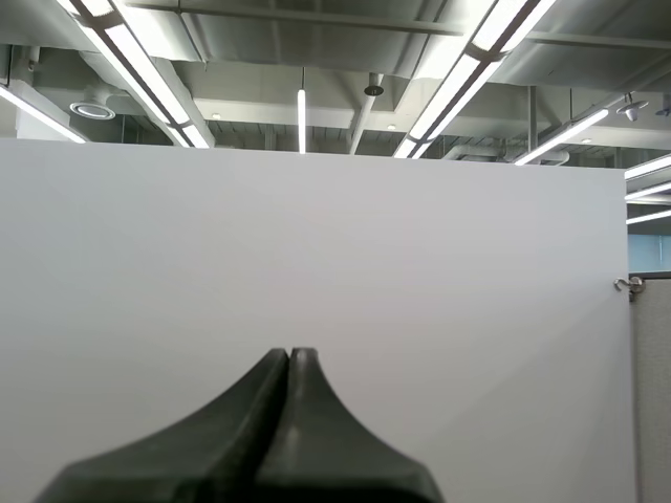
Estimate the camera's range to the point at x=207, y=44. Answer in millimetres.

2480 mm.

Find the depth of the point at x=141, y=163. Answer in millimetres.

496 mm.

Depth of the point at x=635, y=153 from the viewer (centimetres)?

487.5 cm.

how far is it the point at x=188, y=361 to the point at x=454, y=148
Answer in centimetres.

514.2 cm.

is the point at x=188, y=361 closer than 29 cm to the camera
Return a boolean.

False

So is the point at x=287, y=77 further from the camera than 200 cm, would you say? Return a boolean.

True

